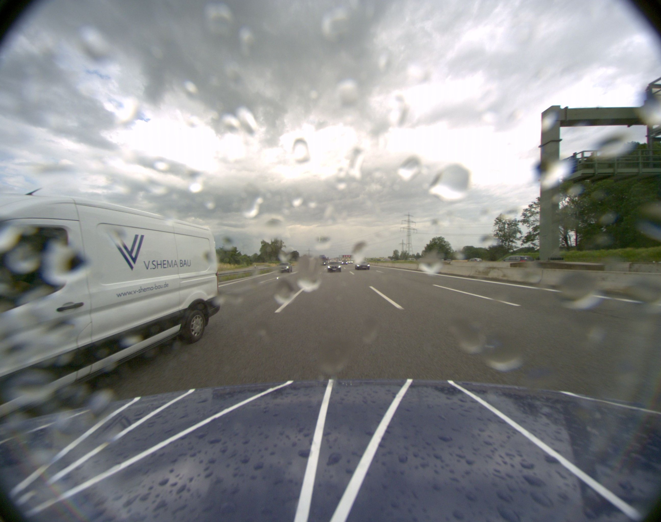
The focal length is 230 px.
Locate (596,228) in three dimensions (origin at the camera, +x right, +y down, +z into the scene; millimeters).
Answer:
(70609, -9286, 61950)

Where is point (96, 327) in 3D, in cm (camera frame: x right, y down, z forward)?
(-272, 73, 268)

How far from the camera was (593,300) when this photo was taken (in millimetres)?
8124

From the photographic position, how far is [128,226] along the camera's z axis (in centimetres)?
324

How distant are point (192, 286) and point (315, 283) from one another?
40.7 ft

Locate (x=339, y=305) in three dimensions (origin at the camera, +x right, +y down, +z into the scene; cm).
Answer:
(29, 153, 854)

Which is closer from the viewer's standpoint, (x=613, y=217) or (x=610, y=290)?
(x=610, y=290)

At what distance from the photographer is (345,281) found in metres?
17.9

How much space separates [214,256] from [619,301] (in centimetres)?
1267

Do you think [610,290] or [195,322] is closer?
[195,322]

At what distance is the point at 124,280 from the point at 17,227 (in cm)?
106

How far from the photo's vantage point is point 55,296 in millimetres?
2419

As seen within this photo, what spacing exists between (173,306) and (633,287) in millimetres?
13871

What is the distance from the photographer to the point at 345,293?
37.7 feet

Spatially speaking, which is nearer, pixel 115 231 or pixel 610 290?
pixel 115 231

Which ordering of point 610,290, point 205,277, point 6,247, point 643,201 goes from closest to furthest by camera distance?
point 6,247 → point 205,277 → point 610,290 → point 643,201

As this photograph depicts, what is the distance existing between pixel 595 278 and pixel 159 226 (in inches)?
572

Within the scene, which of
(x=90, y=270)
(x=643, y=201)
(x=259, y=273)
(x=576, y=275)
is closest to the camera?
(x=90, y=270)

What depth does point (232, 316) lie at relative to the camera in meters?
7.37

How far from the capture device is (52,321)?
7.42ft

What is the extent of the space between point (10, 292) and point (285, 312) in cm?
575

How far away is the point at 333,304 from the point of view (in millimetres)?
8695

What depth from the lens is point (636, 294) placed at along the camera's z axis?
26.1 feet
